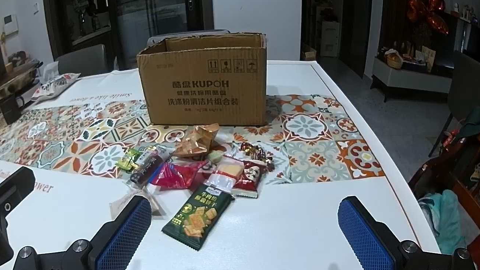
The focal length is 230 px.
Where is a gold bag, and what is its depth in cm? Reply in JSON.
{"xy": [197, 139], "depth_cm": 34.1}
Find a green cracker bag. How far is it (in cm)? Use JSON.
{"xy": [199, 217], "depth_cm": 25.1}
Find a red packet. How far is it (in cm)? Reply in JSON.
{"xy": [175, 176], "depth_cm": 30.0}
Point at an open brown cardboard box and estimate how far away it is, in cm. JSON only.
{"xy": [204, 85], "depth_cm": 38.4}
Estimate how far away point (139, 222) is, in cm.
9.3
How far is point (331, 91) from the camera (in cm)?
55.9
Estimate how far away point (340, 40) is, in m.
3.170
